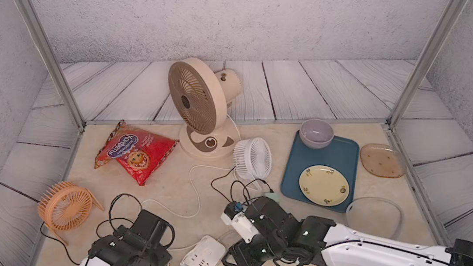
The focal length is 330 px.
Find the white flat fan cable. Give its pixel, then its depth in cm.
(194, 217), 98.1 cm
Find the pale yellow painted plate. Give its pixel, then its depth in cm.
(322, 185), 103.2 cm
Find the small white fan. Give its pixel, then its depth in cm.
(253, 157), 98.5 cm
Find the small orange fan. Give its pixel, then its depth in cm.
(64, 206), 89.5 cm
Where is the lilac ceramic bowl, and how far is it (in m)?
(315, 134), 1.153 m
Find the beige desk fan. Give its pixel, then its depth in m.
(202, 95), 0.926 m
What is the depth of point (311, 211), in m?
0.996
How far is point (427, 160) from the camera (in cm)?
108.3
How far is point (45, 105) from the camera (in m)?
1.048
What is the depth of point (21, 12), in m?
0.915
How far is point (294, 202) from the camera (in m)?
0.995
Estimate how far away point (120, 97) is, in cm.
119.2
